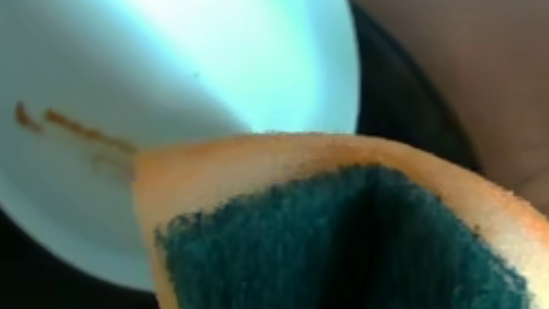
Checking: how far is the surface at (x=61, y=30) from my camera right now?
25.6 cm.
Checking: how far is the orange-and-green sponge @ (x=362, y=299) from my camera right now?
7.0 cm.
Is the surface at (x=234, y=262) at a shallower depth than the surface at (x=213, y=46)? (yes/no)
Yes.
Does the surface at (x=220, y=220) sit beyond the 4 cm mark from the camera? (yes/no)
Yes.
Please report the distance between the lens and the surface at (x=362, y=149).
7.6 cm.
